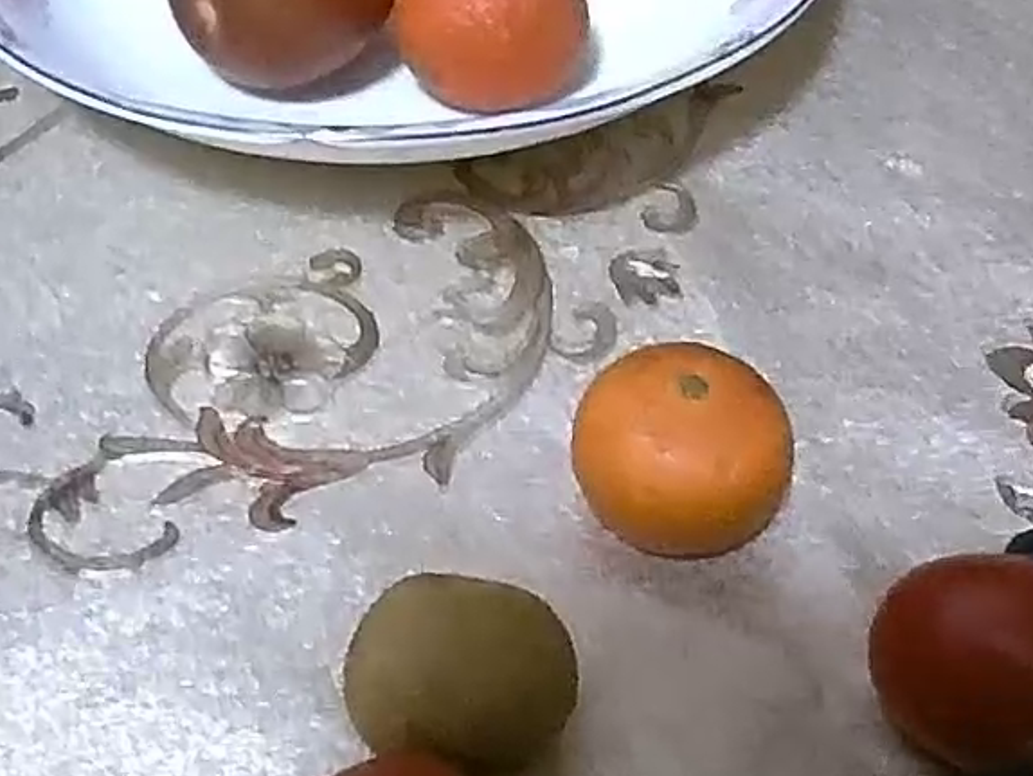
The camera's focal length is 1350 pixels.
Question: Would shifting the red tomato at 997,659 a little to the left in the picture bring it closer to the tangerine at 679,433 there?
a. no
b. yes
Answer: b

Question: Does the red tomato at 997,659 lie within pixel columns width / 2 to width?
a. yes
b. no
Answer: a

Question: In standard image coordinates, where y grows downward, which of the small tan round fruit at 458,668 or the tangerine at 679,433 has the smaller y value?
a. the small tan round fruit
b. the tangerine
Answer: b

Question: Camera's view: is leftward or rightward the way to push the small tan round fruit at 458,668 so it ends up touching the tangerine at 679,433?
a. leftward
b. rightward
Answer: b

